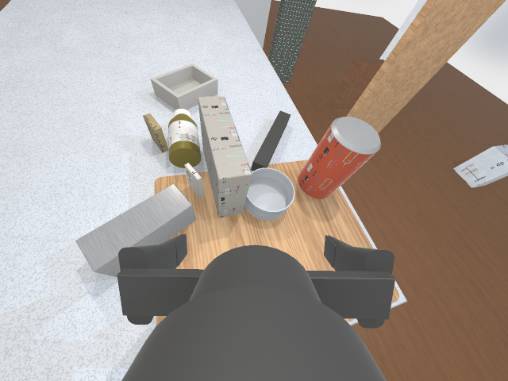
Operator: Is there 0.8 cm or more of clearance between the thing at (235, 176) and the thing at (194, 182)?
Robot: yes
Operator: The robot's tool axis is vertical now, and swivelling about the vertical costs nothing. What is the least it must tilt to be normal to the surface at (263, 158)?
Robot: 0 deg
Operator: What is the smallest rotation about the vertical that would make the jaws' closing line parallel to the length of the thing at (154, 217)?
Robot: 45 deg
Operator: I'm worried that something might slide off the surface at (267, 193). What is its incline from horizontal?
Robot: 0 deg
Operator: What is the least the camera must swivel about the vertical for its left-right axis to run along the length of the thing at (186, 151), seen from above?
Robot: 76 deg
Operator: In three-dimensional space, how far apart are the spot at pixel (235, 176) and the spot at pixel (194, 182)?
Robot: 9.3 cm
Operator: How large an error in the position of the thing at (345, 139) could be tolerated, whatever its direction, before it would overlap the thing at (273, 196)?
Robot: 3.0 cm
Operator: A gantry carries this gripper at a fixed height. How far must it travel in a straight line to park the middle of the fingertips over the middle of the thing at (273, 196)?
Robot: 10.9 cm
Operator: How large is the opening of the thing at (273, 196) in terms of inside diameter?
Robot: 7.2 cm
